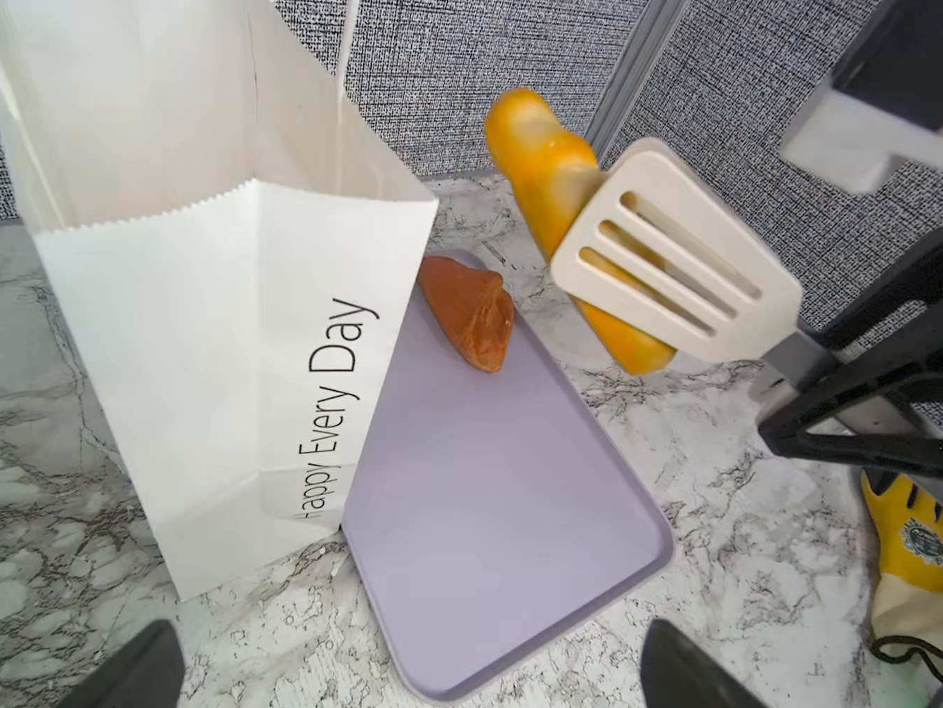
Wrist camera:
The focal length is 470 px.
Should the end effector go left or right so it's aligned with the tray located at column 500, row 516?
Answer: Right
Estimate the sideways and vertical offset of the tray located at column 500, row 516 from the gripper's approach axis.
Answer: 8.1 cm to the right, 18.2 cm down
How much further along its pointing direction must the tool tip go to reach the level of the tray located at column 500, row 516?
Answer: About 23.8 cm
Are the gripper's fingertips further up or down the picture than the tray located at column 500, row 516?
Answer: Down
